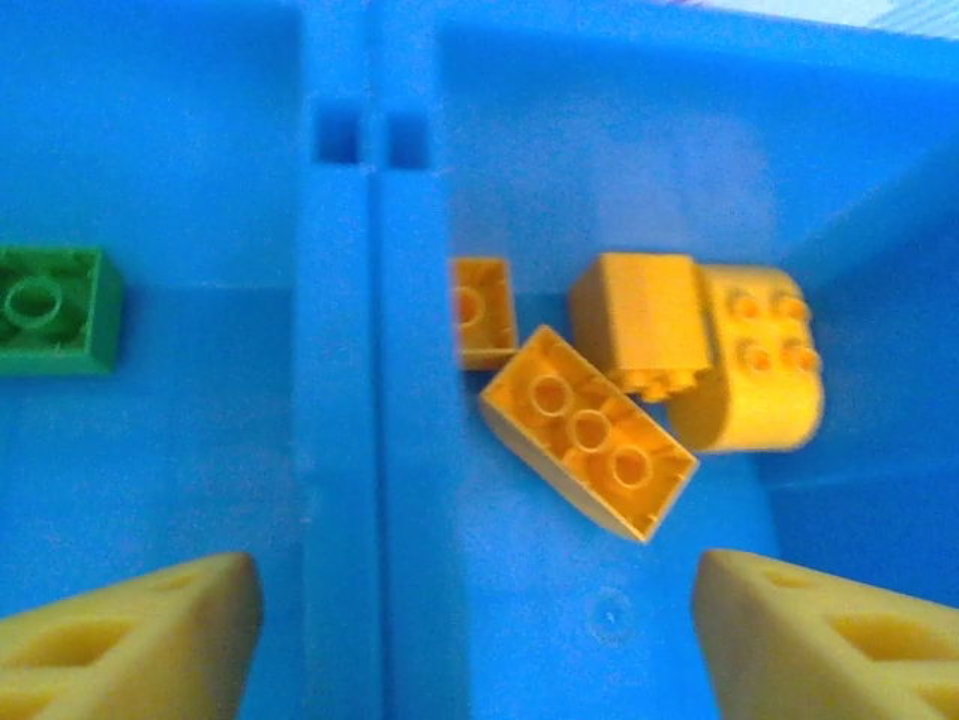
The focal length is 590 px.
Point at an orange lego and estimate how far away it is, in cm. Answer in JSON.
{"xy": [550, 405], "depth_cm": 18.1}
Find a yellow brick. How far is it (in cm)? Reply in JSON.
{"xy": [634, 303], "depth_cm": 18.2}
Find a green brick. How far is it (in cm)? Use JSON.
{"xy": [62, 296], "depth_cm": 15.8}
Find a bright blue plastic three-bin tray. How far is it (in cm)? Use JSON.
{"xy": [280, 165], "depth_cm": 13.6}
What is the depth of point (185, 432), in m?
0.174
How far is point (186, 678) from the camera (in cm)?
7.1
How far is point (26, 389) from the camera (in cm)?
16.8
